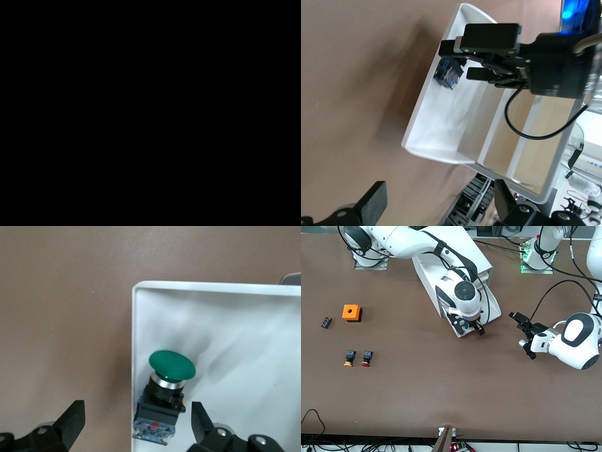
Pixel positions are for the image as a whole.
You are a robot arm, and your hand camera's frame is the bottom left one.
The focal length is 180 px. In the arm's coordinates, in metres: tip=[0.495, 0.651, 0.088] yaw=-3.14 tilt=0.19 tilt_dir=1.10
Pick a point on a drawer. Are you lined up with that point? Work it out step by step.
Drawer: pixel (225, 329)
Where the gripper would land: (139, 406)
Gap right in the picture ≈ 0.072 m
Gap up in the picture ≈ 0.068 m
Picture right, in the arm's axes = (cos(yaw), sin(yaw)) = (cos(-3.14), sin(-3.14)) = (-1.000, -0.002)
Picture up, in the arm's axes = (-sin(yaw), cos(yaw)) = (0.002, -1.000)
Move = gap right × picture right + gap up × picture up = 0.072 × (-1.000, -0.002) + 0.068 × (0.002, -1.000) = (-0.072, -0.068) m
Target = tip + move = (0.495, 0.651) + (-0.072, -0.068) = (0.423, 0.583) m
Length of the move = √((-0.072)² + (-0.068)²) = 0.099 m
Lined up (within 0.02 m)? 0.099 ≥ 0.02, so no
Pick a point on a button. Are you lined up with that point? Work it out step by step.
Button: pixel (171, 365)
Where the gripper would land: (139, 406)
Gap right in the picture ≈ 0.028 m
Gap up in the picture ≈ 0.041 m
Picture right, in the arm's axes = (cos(yaw), sin(yaw)) = (cos(-3.14), sin(-3.14)) = (-1.000, -0.002)
Picture up, in the arm's axes = (-sin(yaw), cos(yaw)) = (0.002, -1.000)
Move = gap right × picture right + gap up × picture up = 0.028 × (-1.000, -0.002) + 0.041 × (0.002, -1.000) = (-0.028, -0.041) m
Target = tip + move = (0.495, 0.651) + (-0.028, -0.041) = (0.467, 0.610) m
Length of the move = √((-0.028)² + (-0.041)²) = 0.050 m
Lined up (within 0.02 m)? 0.050 ≥ 0.02, so no
